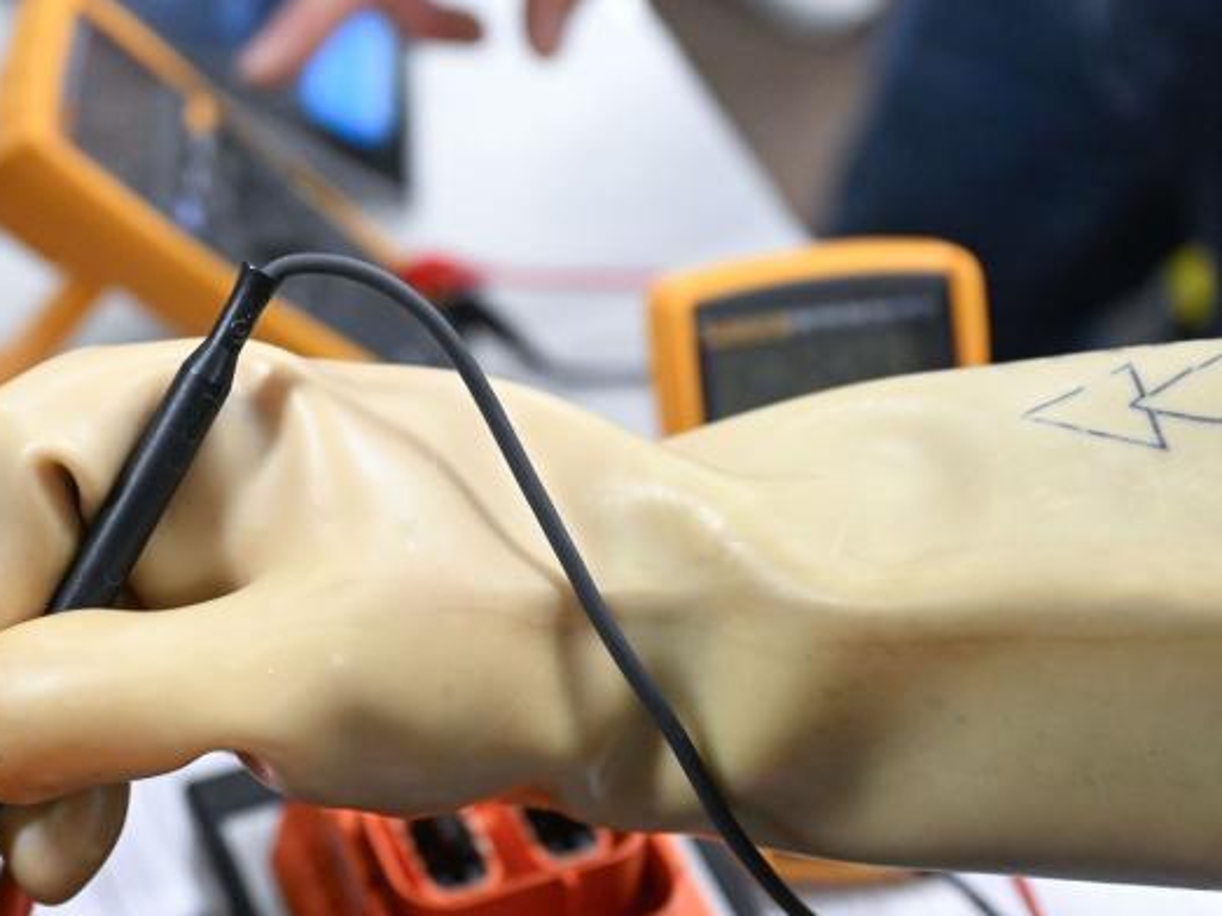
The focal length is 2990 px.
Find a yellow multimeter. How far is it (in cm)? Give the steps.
Position in the image: (811, 351)
Edge pixels: (774, 863), (821, 241)
Size in the image = √((821 - 774)² + (863 - 241)²) = 624 px
Actual size ≈ 20.5 cm
Distance = focal length · actual size / size in the image = 2990 · 20.5 / 624 = 98.2 cm
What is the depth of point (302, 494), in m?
0.754
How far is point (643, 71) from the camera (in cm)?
130.8
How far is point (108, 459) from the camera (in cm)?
75.7
